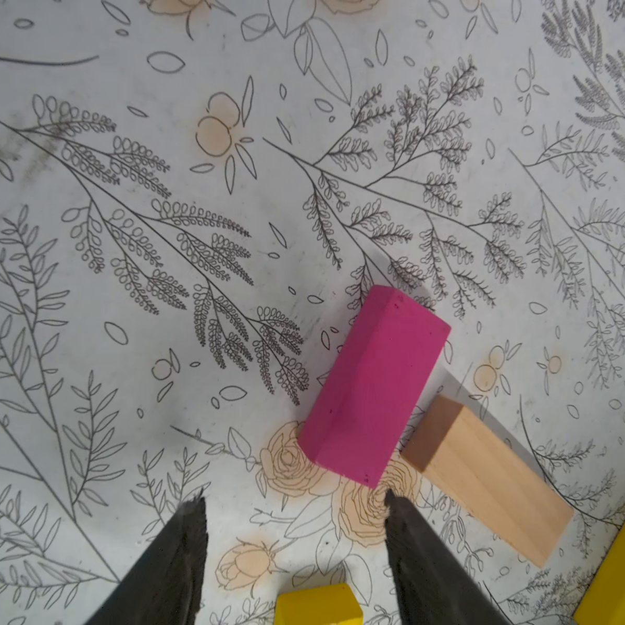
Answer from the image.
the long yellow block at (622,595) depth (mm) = 185
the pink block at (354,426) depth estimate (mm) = 117
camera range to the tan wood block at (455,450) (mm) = 133
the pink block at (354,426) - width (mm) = 31
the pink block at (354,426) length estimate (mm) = 60
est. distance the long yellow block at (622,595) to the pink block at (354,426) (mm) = 200
